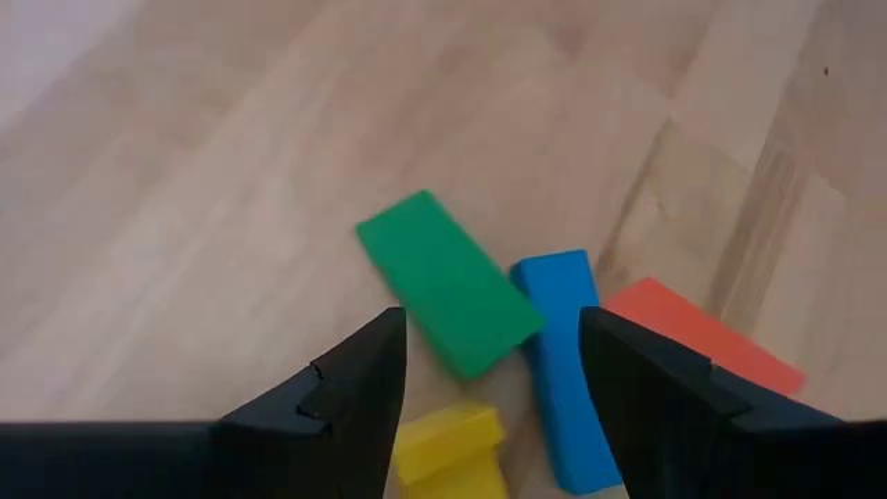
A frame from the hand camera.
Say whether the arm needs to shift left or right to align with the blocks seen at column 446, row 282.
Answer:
left
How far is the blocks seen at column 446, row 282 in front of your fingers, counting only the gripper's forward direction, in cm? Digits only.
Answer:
3
